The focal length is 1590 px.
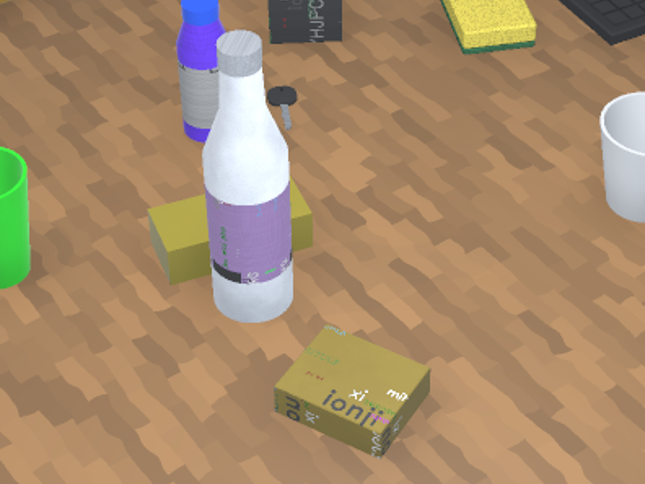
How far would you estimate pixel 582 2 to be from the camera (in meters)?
1.46

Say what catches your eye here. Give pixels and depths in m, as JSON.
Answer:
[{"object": "bottle", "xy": [246, 189], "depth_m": 1.089}]

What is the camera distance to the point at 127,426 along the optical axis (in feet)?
3.62

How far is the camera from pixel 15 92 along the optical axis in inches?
54.74

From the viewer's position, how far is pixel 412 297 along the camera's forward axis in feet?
3.92

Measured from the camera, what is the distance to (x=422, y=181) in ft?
4.24

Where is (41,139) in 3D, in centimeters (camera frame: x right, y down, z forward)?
(-23.7, -8.7, 134.1)

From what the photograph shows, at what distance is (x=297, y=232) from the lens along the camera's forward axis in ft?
4.00

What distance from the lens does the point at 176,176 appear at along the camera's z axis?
4.271ft

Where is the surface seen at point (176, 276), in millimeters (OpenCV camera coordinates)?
(-110, 26, 1203)

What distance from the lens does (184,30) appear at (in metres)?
1.27
